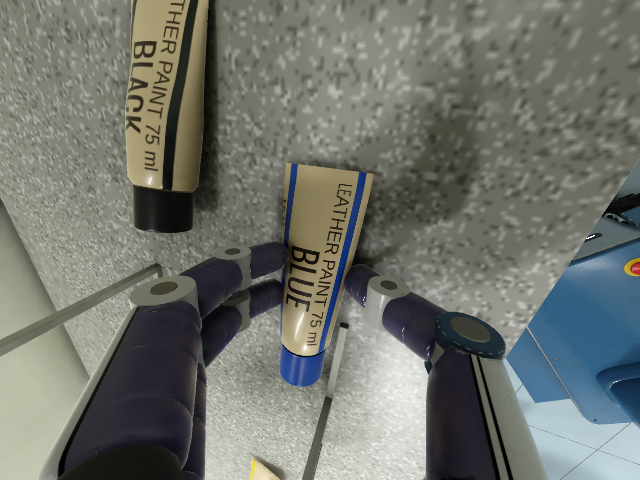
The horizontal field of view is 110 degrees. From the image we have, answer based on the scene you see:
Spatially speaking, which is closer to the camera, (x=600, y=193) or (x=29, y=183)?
(x=600, y=193)

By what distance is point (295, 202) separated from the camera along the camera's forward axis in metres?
0.12

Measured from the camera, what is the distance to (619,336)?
1.906 ft

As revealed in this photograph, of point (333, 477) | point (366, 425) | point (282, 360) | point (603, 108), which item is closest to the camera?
point (603, 108)

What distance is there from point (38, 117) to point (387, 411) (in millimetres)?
340

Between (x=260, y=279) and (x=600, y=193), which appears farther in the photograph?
(x=260, y=279)

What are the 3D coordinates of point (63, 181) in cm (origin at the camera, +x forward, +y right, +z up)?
(18.5, -21.0, 4.8)

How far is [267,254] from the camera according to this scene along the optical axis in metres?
0.11

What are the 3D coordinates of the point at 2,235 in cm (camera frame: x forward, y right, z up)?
(23.3, -32.9, 0.5)

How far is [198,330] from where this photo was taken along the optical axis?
0.212ft

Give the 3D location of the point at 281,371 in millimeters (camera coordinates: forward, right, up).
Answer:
(137, -23, -80)

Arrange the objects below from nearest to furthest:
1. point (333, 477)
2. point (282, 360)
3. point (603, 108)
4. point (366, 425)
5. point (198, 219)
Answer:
1. point (603, 108)
2. point (282, 360)
3. point (198, 219)
4. point (366, 425)
5. point (333, 477)

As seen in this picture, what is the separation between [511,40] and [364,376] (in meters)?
0.19

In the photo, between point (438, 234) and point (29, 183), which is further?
point (29, 183)

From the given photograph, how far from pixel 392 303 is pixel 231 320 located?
0.07 m

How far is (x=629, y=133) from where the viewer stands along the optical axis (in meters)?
0.08

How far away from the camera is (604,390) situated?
61.6 cm

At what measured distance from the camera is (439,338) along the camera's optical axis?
76 millimetres

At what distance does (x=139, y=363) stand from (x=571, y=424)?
1.72 metres

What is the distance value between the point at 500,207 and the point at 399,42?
8.1 centimetres

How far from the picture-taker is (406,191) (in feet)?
0.36

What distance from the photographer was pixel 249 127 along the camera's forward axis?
0.395ft

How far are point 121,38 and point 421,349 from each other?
8.39 inches
